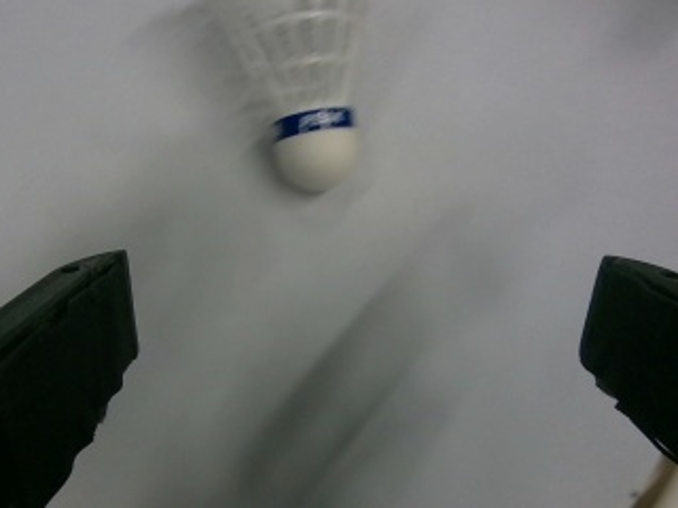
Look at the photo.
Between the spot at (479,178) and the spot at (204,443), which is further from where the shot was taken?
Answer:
spot at (479,178)
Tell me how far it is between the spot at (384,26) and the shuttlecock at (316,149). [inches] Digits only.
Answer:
2.8
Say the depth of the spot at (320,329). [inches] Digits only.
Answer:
5.8
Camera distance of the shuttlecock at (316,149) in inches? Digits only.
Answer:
5.3
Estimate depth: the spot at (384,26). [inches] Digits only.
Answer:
6.9
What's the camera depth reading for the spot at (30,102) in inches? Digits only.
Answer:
5.8
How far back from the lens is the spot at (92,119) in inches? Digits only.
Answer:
5.9
